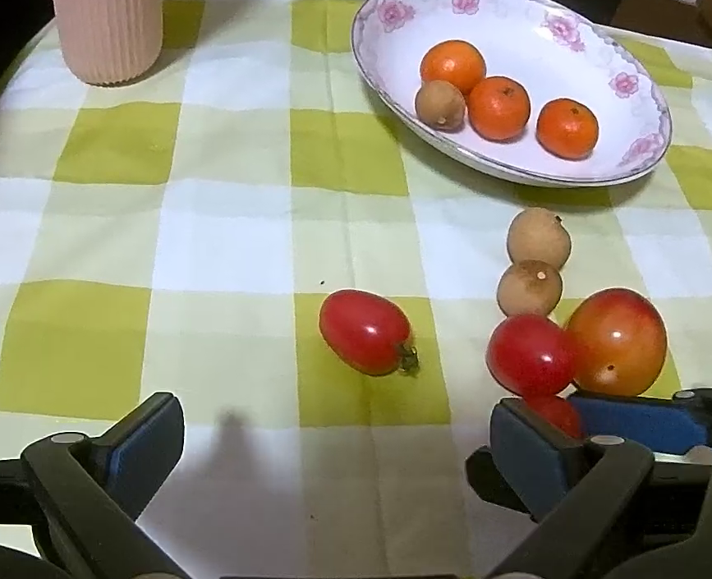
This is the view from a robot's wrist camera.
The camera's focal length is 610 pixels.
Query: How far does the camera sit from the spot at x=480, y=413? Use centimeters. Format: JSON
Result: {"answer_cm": 22.5}
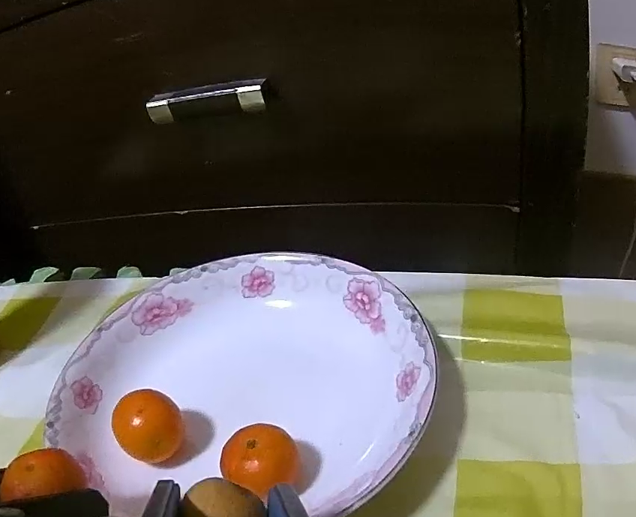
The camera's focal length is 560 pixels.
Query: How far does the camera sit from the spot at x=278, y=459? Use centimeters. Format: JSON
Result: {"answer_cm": 20.8}
